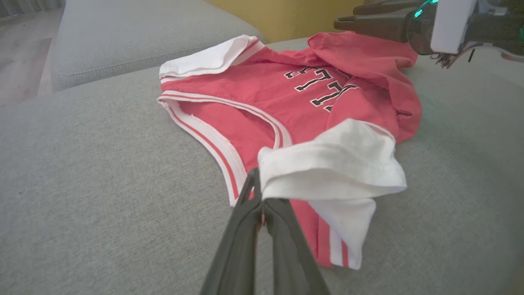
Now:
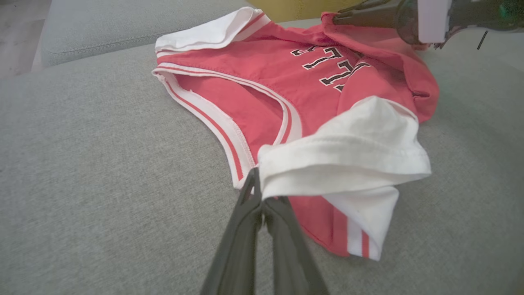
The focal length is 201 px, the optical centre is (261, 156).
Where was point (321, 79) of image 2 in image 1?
[311, 100]
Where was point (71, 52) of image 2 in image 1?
[79, 74]
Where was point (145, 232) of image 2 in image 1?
[152, 248]
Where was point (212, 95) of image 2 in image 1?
[211, 119]
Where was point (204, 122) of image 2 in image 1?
[203, 145]
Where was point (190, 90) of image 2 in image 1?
[192, 114]
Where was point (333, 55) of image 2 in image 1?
[323, 76]
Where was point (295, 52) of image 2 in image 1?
[288, 75]
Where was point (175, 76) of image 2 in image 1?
[178, 102]
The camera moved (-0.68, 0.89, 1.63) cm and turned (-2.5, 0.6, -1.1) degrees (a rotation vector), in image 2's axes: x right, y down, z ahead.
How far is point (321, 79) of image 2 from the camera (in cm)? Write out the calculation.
Same point in image 1: (311, 100)
Lens distortion: small
With the camera's turn undone = (311, 100) rotated by (2.5, -0.6, 1.1) degrees = (311, 92)
Parallax in y = 92 - 79 = 13 px
Pixels from centre = 92 - 156 = -64 px
Depth = (focal length × move down - pixels from centre × move ahead) / parallax = (201 × 0.89 - (-64) × 1.63) / 13 = (178.89 - (-104.32)) / 13 = 283.21 / 13 = 21.8 cm
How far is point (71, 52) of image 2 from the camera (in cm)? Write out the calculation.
Same point in image 1: (79, 74)
Lens distortion: too large to triangulate
Depth by eye ≈ 36.9 cm
